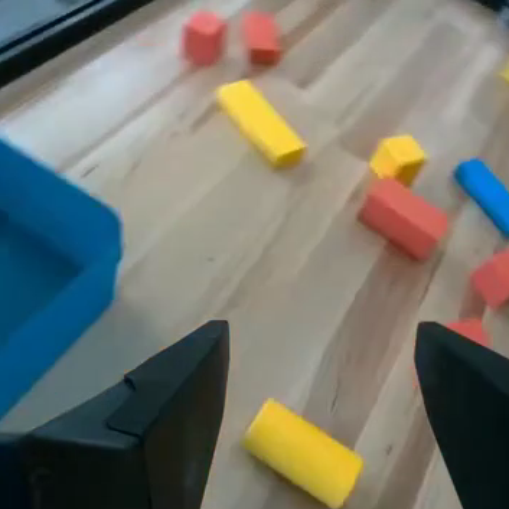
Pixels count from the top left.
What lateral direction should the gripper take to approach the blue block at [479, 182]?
right
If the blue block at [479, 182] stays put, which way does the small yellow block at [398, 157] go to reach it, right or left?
right
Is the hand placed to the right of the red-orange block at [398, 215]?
no
